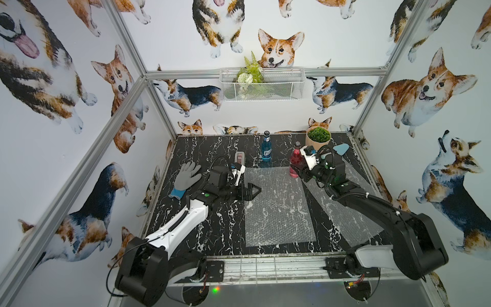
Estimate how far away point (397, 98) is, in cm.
92.3
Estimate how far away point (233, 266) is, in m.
0.772
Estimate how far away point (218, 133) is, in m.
1.275
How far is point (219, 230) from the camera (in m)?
0.858
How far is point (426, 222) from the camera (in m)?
0.444
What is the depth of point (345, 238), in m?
0.826
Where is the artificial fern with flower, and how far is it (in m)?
(250, 78), 0.831 m
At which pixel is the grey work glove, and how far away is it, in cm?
(187, 175), 103.1 cm
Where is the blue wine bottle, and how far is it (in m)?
(266, 145), 1.008 m
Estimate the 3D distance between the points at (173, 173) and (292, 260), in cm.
74.7
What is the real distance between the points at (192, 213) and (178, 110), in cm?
77.8
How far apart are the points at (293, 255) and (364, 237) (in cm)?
31.8
